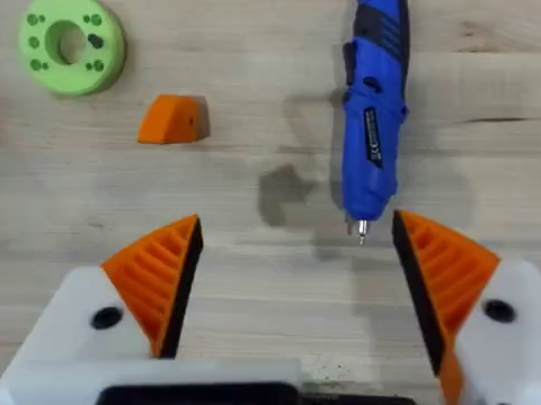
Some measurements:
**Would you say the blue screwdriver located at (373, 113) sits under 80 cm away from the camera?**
Yes

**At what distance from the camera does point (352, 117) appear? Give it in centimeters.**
33.5

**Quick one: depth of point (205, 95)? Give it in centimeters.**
38.2

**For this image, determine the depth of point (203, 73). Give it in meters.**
0.378

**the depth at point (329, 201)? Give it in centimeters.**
38.8

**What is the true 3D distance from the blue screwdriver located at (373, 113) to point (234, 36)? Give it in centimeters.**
14.4

